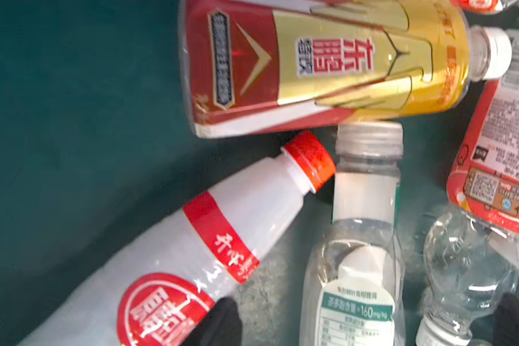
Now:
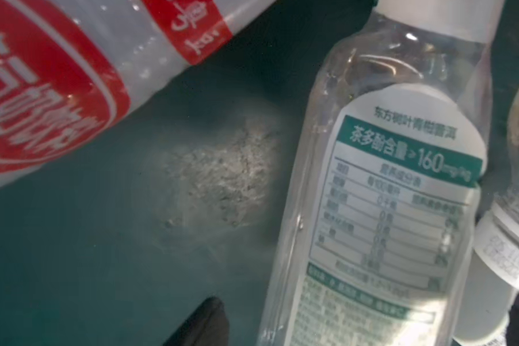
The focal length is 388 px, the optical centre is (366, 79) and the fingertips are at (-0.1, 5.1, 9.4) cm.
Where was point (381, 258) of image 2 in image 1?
out of view
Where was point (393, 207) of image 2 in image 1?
[353, 339]
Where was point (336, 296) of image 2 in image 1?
out of view
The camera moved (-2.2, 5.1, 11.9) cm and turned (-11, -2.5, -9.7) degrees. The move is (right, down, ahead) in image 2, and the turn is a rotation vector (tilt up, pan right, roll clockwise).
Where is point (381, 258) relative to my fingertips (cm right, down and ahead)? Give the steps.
In image 1: out of view, so can't triangulate
Depth ≈ 9.7 cm
Right of the camera ≈ 0.4 cm
Down from the camera ≈ 4.2 cm
Offset = (right, down, depth) - fingertips = (0.4, 4.2, 9.7) - (-0.1, 5.1, 9.4) = (0.5, -0.9, 0.3) cm
Between the fingers? maybe
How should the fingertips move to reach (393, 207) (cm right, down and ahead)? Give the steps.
In image 1: (353, 339)
Lens distortion: small, but non-square pixels can throw off triangulation
Depth ≈ 9.5 cm
Right of the camera ≈ 0.7 cm
Down from the camera ≈ 2.9 cm
Offset = (right, down, depth) - fingertips = (0.7, 2.9, 9.5) - (-0.1, 5.1, 9.4) = (0.8, -2.2, 0.1) cm
Between the fingers? no
